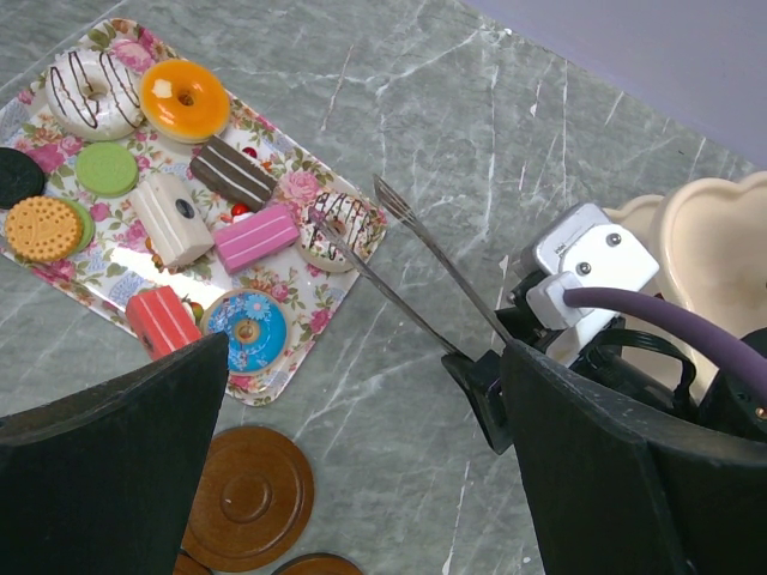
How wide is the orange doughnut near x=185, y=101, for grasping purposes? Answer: 6.7 cm.
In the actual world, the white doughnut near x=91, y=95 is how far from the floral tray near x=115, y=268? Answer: 13.6 cm.
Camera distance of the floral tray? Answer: 36.9 cm.
